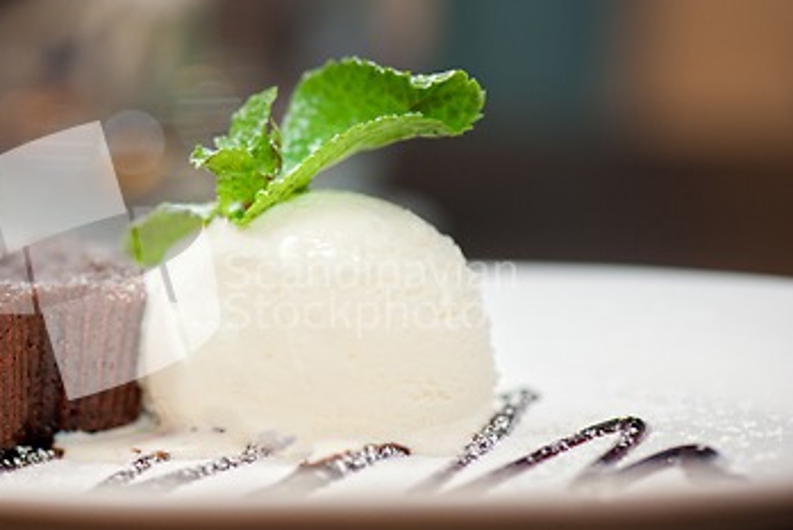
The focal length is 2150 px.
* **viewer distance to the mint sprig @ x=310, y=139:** 36.6 cm.
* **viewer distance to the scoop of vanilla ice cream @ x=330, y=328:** 34.1 cm.
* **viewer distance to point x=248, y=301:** 34.5 cm.
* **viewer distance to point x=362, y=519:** 26.1 cm.
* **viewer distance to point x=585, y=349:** 39.3 cm.
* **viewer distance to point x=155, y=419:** 35.5 cm.
